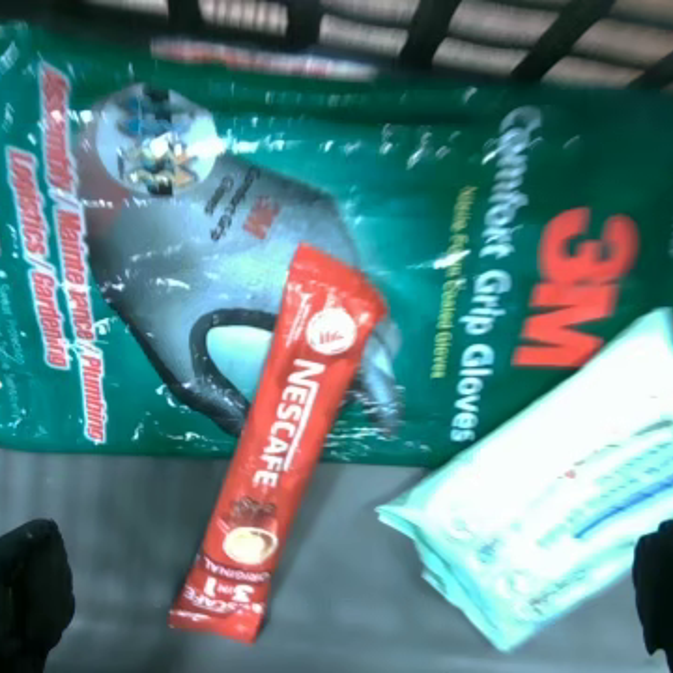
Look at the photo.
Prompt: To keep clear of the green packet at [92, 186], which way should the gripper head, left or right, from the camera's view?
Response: right

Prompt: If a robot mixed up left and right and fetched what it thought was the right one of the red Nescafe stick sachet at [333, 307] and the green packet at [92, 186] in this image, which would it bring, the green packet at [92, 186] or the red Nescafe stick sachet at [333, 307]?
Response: the green packet

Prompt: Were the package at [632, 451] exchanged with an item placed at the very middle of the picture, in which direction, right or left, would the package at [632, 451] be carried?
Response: left

